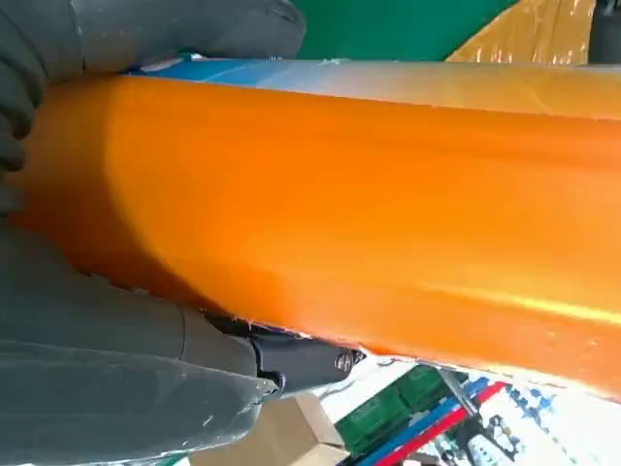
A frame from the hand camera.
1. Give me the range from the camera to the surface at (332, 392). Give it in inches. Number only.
35.9
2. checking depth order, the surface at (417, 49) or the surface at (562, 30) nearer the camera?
surface at (417, 49)
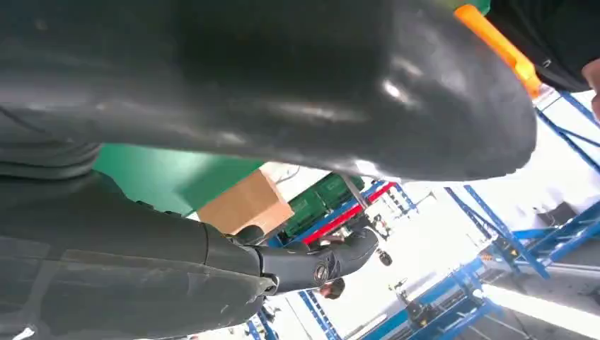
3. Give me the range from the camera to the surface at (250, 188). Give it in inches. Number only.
32.4
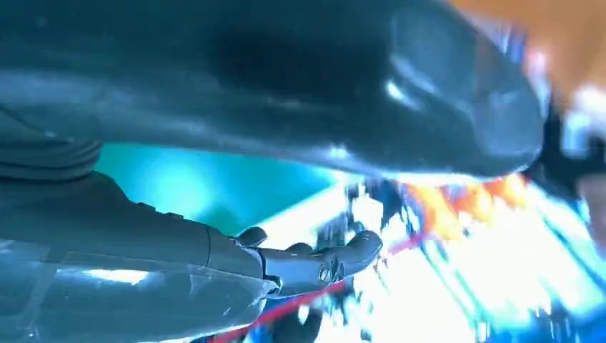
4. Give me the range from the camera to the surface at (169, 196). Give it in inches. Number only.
19.5
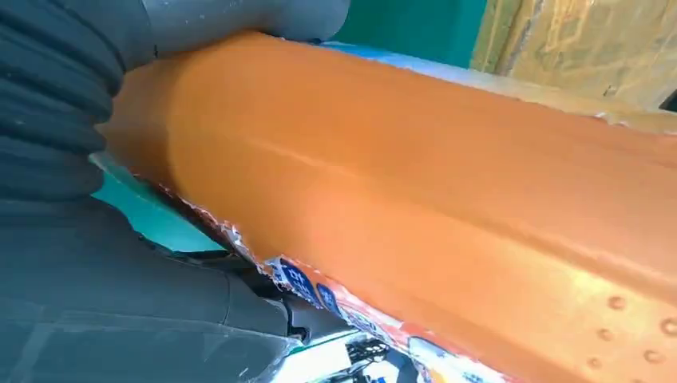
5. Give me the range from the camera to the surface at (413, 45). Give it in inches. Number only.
10.3
